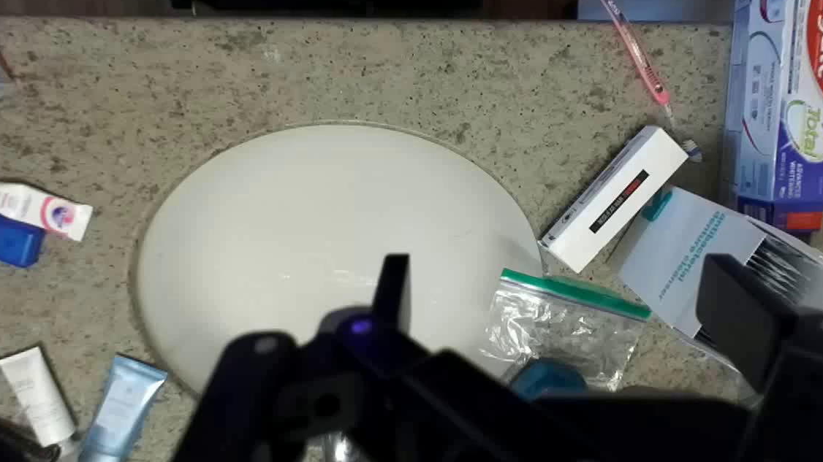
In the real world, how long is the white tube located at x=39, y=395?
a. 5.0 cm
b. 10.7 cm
b.
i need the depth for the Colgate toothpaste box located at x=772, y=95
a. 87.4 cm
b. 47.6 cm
b.
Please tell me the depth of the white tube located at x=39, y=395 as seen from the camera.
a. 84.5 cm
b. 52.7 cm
b.
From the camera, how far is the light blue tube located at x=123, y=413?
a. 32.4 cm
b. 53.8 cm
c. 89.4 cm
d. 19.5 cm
b.
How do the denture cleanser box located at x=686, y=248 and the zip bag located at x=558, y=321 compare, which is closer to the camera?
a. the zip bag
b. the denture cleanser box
b.
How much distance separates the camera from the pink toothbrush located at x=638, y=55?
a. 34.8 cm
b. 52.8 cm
b.
